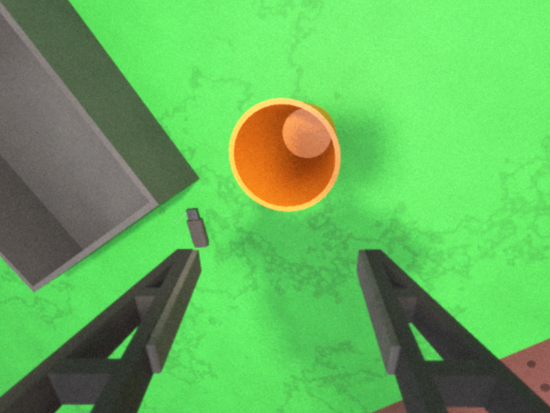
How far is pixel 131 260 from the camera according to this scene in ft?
1.31

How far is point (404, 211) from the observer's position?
0.30m

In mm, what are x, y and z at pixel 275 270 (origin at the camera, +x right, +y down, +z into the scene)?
(1, 70, 354)

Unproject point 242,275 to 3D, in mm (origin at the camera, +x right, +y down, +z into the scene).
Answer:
(-36, 77, 367)

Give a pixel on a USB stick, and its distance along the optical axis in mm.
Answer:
(197, 228), 348 mm

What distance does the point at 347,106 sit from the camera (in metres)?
0.28

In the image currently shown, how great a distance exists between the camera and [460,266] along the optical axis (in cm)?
30.1

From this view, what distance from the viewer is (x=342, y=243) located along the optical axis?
323 millimetres

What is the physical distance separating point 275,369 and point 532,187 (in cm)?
33.7

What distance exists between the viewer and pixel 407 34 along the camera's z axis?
0.25 meters

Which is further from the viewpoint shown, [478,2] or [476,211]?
[476,211]

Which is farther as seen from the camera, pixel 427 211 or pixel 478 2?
pixel 427 211

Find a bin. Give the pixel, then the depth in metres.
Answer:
(39, 137), 0.362 metres

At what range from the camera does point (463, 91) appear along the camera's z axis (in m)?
0.25

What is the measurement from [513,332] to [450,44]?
10.79 inches

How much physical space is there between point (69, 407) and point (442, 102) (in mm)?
694

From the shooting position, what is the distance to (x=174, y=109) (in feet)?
1.03

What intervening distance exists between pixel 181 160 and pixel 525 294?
0.35 metres

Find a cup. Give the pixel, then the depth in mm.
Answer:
(285, 153), 287 mm
